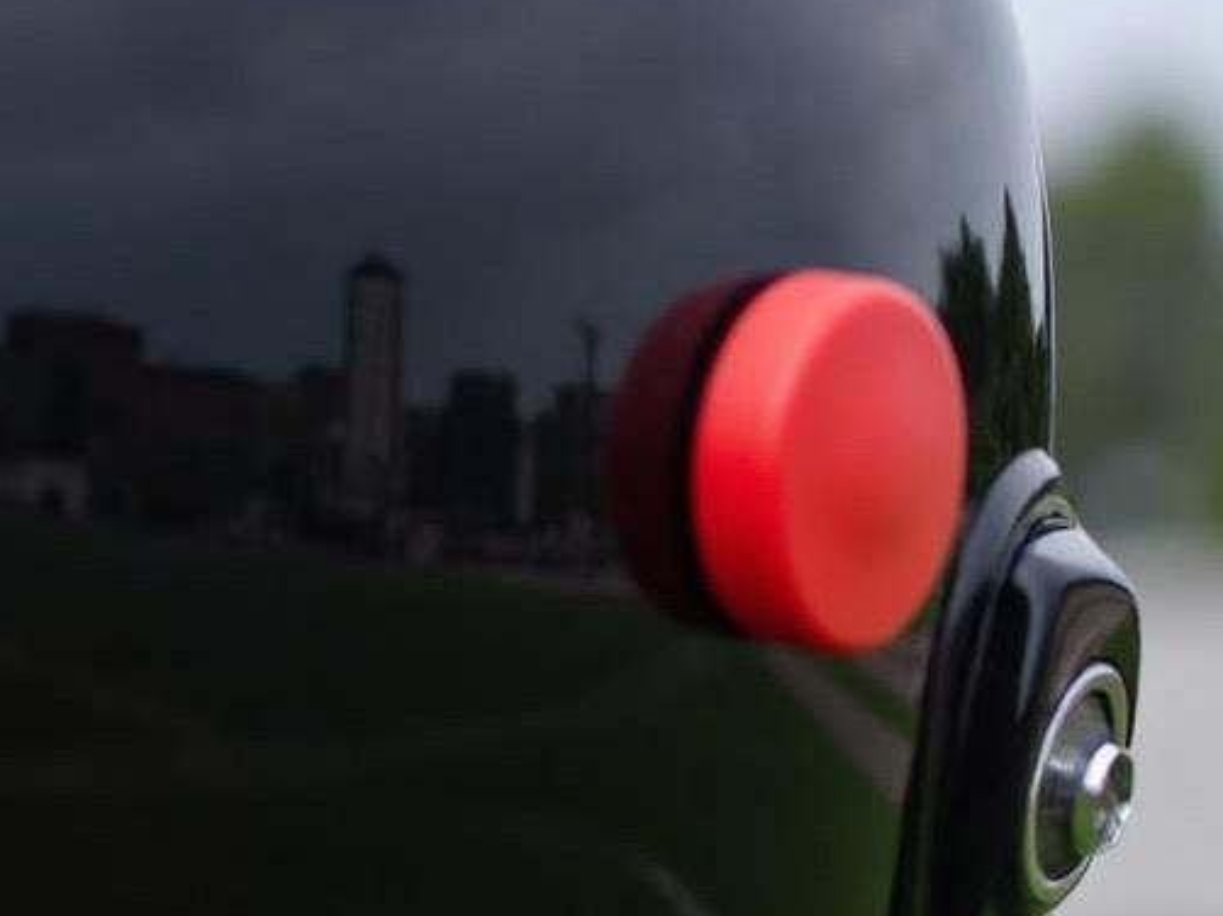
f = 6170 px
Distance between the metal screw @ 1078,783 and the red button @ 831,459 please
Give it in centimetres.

4

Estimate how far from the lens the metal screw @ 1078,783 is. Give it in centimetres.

42

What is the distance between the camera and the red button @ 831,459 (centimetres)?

39

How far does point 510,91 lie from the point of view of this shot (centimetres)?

39

